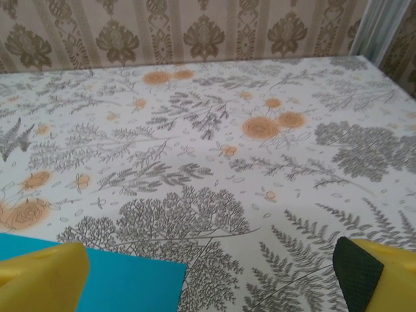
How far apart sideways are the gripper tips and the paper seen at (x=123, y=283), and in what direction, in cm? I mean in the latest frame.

left 6.1 centimetres

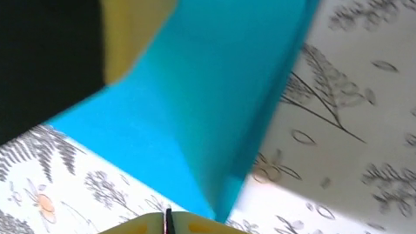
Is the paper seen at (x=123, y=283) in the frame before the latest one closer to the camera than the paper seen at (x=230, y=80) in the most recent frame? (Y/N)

N

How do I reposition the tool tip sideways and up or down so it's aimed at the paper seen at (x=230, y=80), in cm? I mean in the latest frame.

right 1.9 centimetres, up 3.4 centimetres

